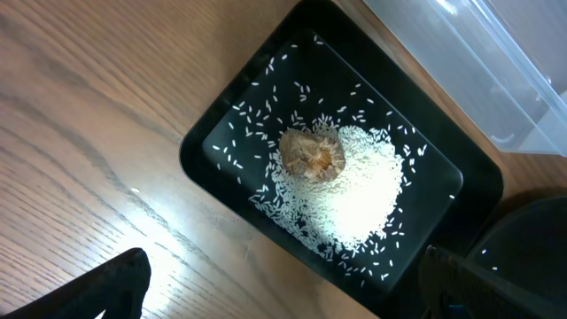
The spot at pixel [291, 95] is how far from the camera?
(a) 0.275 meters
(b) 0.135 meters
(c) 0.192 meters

(a)

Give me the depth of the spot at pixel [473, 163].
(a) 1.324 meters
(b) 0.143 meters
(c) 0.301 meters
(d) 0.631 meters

(c)

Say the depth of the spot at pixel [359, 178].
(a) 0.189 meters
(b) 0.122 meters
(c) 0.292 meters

(c)

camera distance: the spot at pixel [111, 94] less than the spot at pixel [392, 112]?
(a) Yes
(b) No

(a)

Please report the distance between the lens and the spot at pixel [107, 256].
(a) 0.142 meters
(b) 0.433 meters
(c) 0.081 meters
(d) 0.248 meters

(d)

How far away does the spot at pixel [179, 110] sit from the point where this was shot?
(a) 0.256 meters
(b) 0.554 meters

(a)

